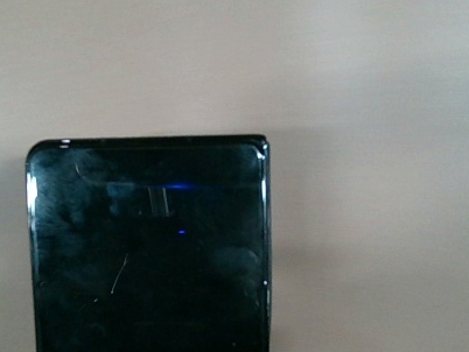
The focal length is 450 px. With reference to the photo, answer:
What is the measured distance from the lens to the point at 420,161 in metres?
0.183

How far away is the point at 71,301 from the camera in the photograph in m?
0.127

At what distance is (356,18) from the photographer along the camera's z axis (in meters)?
0.174

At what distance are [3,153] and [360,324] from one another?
6.11 inches

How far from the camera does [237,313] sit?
0.432 ft

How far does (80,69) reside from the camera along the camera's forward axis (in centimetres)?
16.2

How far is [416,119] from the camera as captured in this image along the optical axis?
0.181m

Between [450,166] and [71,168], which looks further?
[450,166]

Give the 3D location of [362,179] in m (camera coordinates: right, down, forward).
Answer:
(0.049, 0.001, 0.181)

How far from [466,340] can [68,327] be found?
0.161 m

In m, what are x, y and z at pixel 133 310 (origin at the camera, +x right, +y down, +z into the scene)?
(-0.030, 0.040, 0.129)

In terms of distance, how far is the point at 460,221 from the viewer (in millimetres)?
188

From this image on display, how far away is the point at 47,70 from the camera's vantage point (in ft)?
0.526

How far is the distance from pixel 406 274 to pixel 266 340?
0.264ft

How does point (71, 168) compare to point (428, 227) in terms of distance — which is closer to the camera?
point (71, 168)

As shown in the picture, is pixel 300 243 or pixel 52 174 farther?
pixel 300 243

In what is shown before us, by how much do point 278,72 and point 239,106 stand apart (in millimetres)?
19

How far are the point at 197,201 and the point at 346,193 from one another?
0.074m

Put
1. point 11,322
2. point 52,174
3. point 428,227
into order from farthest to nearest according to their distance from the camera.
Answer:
1. point 428,227
2. point 11,322
3. point 52,174

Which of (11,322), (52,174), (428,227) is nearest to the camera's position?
(52,174)

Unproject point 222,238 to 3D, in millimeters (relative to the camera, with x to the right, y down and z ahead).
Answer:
(-4, 18, 131)

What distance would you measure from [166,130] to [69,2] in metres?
0.057

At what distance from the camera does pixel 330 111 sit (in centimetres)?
17.7
